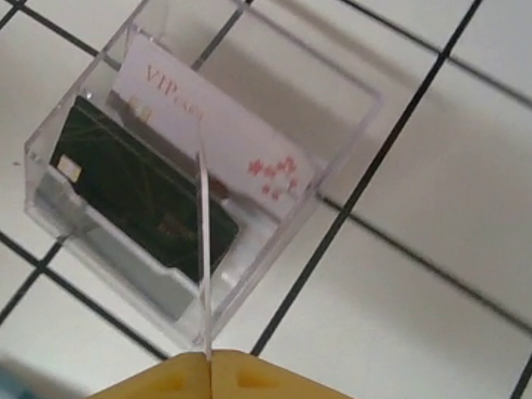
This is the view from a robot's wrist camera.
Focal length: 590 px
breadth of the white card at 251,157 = 3.1 centimeters.
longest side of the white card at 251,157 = 9.0 centimeters.
